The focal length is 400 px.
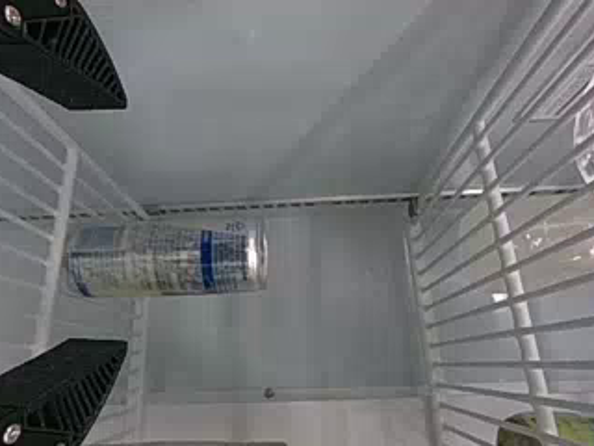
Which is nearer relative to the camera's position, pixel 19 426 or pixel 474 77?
pixel 19 426

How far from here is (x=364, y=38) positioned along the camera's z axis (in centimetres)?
21.0

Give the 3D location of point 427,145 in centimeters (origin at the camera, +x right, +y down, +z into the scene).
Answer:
(10.3, -6.1, 32.4)

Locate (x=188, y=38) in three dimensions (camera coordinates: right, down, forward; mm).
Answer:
(-55, -94, 201)

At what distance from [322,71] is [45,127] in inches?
6.96

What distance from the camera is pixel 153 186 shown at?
1.191ft

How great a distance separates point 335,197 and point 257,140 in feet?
0.436

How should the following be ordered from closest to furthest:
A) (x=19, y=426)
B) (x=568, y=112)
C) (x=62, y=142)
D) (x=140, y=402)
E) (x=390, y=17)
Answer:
(x=19, y=426) < (x=568, y=112) < (x=390, y=17) < (x=62, y=142) < (x=140, y=402)

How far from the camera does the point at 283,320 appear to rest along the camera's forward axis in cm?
41.1

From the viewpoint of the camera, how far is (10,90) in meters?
0.213

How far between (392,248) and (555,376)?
7.66 inches

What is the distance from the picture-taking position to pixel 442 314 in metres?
0.389

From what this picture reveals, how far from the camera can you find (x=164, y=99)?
247 mm

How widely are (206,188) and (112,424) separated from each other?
227 millimetres

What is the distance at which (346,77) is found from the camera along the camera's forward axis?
240mm

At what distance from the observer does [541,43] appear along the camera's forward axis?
0.673 ft

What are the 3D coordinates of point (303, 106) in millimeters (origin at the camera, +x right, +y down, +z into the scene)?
(4, -76, 265)

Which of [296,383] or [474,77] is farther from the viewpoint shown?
[296,383]

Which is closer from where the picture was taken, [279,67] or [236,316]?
[279,67]

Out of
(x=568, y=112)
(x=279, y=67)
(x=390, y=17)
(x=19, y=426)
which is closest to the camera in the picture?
(x=19, y=426)

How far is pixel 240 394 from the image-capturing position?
39.1 cm

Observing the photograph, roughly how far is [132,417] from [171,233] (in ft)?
0.688
